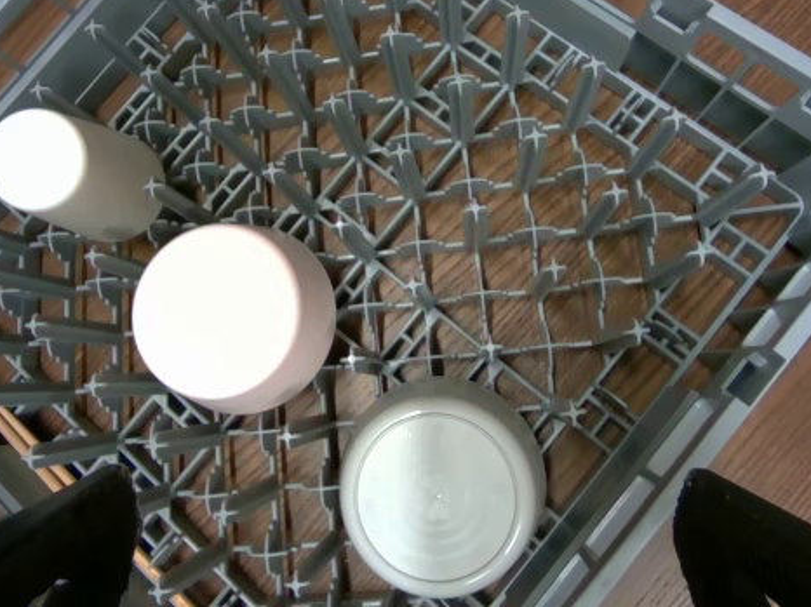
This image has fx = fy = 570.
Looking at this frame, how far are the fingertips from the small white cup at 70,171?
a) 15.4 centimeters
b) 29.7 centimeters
b
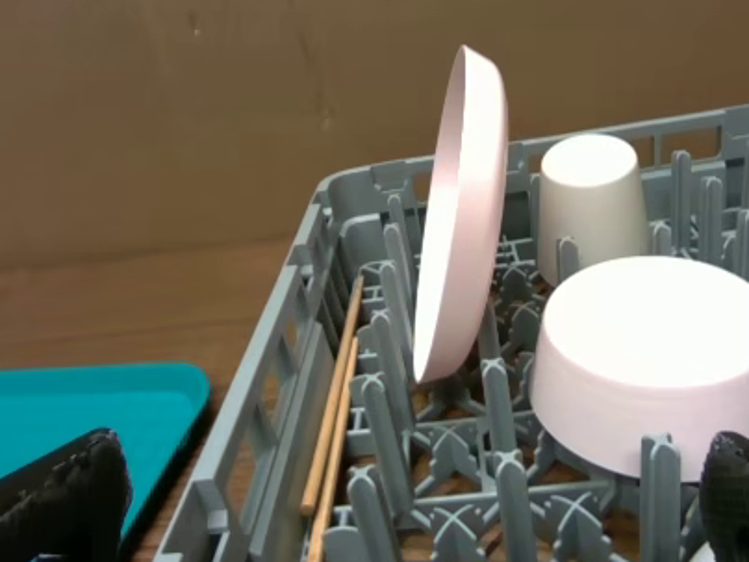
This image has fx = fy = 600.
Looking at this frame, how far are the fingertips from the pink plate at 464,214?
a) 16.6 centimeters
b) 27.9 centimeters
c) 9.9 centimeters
a
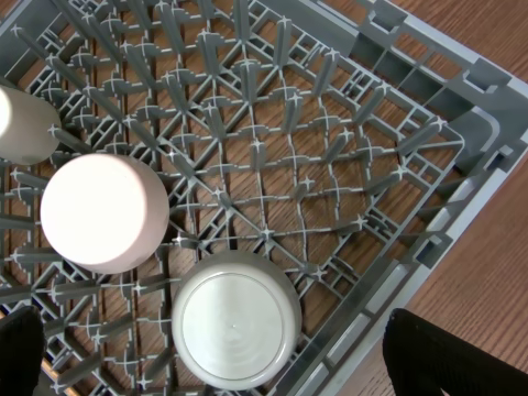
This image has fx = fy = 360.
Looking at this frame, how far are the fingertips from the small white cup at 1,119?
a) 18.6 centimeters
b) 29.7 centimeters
b
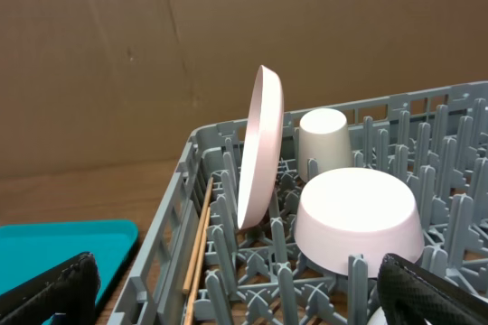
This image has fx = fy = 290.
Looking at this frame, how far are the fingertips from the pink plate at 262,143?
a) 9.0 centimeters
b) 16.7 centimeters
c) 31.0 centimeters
b
